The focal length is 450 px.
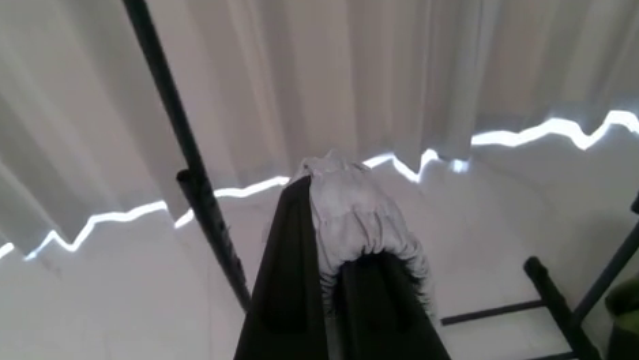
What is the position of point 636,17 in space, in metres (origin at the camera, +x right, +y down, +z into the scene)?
(0.873, -0.448, 1.321)

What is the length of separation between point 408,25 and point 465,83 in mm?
263

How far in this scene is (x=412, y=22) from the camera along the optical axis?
48.09 inches

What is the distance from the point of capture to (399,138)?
150.4 centimetres

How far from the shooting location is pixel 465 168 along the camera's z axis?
1.549 m

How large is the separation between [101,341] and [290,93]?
0.912 m

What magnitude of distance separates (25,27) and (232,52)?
50.2 cm

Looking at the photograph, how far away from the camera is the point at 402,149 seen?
151.8cm

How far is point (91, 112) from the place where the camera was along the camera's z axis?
121.8cm

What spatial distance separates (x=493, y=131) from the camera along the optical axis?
5.183 feet

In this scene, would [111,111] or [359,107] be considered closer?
[111,111]

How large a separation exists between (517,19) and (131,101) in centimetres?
109.1

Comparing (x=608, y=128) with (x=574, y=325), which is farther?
(x=608, y=128)

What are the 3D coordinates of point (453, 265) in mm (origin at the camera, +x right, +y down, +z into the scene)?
(385, 248, 1305)

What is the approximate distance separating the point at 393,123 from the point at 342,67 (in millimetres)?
287

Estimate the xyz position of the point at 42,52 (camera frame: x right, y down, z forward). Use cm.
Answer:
(-69.1, -32.1, 106.5)

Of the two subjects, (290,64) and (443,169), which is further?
(443,169)

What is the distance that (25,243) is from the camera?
142.5cm

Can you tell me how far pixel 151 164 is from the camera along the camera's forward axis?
134.1 centimetres

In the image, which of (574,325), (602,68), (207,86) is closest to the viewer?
(574,325)

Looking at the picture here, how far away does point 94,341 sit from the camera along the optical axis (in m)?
1.211

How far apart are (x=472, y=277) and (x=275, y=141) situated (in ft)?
2.298

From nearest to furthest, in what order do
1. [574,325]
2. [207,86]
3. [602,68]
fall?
[574,325], [207,86], [602,68]
